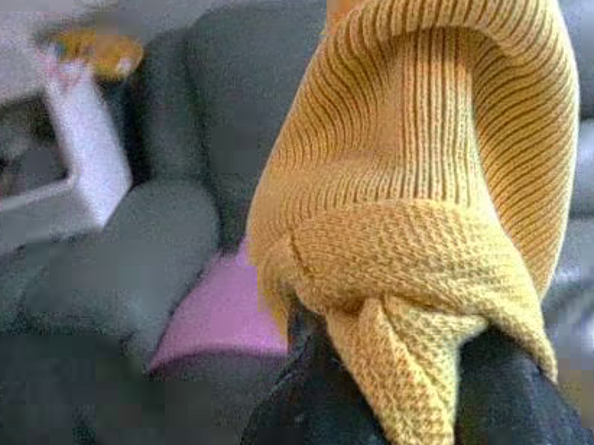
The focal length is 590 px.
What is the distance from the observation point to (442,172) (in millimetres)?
78

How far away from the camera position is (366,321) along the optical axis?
0.207 feet

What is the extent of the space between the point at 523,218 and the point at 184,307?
1032mm

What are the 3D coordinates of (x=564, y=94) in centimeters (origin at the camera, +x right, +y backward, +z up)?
(4.3, -9.2, 2.1)

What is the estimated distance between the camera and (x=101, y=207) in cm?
121.9

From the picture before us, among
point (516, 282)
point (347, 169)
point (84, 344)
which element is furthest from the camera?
point (84, 344)

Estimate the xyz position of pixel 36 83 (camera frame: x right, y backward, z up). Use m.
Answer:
(-0.470, -1.125, 0.251)

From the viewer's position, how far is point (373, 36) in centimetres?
9.1

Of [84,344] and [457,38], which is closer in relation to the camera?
[457,38]

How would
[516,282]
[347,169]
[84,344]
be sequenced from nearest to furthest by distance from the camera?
[516,282], [347,169], [84,344]

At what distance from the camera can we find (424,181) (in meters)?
0.076

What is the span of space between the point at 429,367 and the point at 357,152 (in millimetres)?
45

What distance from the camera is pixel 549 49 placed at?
8.7cm

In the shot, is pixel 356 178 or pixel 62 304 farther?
pixel 62 304

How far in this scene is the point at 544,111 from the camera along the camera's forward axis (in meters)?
0.094

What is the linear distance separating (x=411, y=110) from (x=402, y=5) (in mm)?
15

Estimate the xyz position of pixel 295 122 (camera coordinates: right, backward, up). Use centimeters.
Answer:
(0.0, -12.1, 2.0)

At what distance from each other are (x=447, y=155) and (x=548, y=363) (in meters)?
0.033

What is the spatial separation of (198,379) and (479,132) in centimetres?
92.1

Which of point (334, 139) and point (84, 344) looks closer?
point (334, 139)

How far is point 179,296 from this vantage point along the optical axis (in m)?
1.142

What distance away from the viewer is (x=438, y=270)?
64mm
